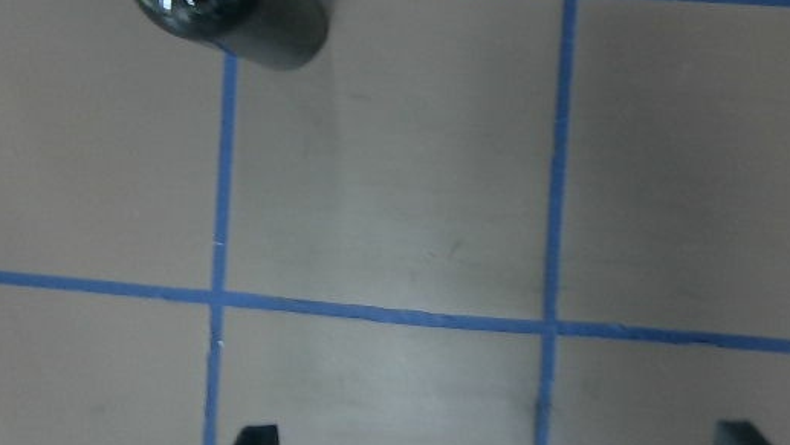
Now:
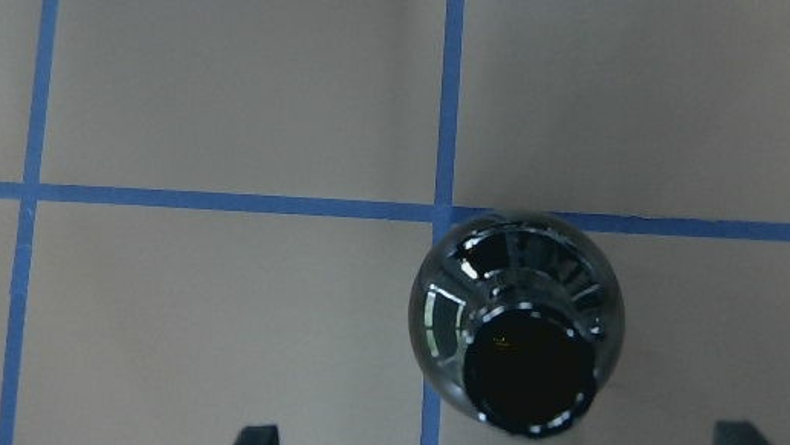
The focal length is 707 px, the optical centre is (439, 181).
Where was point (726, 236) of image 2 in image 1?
out of view
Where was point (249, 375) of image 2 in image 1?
[94, 90]
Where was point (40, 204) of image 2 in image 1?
out of view
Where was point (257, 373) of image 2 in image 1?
[100, 89]
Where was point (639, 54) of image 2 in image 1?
out of view
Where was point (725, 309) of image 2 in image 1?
[445, 42]
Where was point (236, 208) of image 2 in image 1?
out of view
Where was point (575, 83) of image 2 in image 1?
out of view
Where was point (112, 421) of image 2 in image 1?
out of view
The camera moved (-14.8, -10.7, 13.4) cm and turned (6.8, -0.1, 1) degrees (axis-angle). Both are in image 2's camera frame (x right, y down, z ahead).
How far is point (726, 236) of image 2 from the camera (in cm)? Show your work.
Same point in image 1: out of view, so can't triangulate
Depth ≈ 37.9 cm
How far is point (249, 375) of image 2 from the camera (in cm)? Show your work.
Same point in image 1: (94, 90)
Lens distortion: small
Corrected for the turn = (94, 90) rotated by (-6.8, 0.1, -1) degrees = (97, 180)
Disparity in y = 180 - 375 = -195 px
Pixels from centre = 180 - 181 = -1 px
Depth = (focal length · move down - pixels from centre · move ahead) / disparity = (707 · (-10.7) - (-1) · 13.4) / (-195) = (-7564.9 - (-13.4)) / (-195) = -7551.5 / (-195) = 38.7 cm
